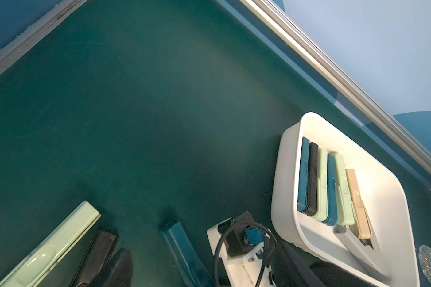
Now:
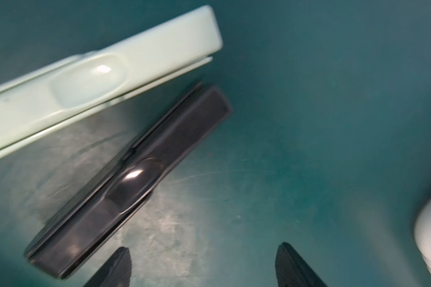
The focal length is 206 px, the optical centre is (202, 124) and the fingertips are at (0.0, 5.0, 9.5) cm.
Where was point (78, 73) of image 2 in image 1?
[29, 264]
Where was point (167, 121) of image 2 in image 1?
[85, 261]
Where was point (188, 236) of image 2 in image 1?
out of view
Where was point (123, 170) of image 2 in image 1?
out of view
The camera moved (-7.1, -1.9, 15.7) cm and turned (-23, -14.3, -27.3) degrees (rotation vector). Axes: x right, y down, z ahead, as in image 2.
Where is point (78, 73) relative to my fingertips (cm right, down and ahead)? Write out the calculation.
In image 1: (29, 264)
Lens distortion: small, but non-square pixels can throw off triangulation
Depth ≈ 9.4 cm
Right of the camera = (x − centre x) × depth ÷ focal length = (78 − 202) × 9.4 ÷ 206 = -5.7 cm
Down from the camera = (y − centre y) × depth ÷ focal length = (73 − 124) × 9.4 ÷ 206 = -2.3 cm
From the fingertips = (right, down, depth) − fingertips = (-5.7, -2.3, 9.4) − (0.0, 5.0, 9.5) = (-5.7, -7.3, -0.1) cm
Would the fingertips close on that exact spot? no
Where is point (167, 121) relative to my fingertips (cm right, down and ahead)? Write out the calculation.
In image 1: (85, 261)
Lens distortion: small, but non-square pixels can throw off triangulation
Depth ≈ 11.7 cm
Right of the camera = (x − centre x) × depth ÷ focal length = (167 − 202) × 11.7 ÷ 206 = -2.0 cm
Down from the camera = (y − centre y) × depth ÷ focal length = (121 − 124) × 11.7 ÷ 206 = -0.2 cm
From the fingertips = (right, down, depth) − fingertips = (-2.0, -0.2, 11.7) − (0.0, 5.0, 9.5) = (-2.0, -5.2, 2.2) cm
Would the fingertips close on that exact spot? no
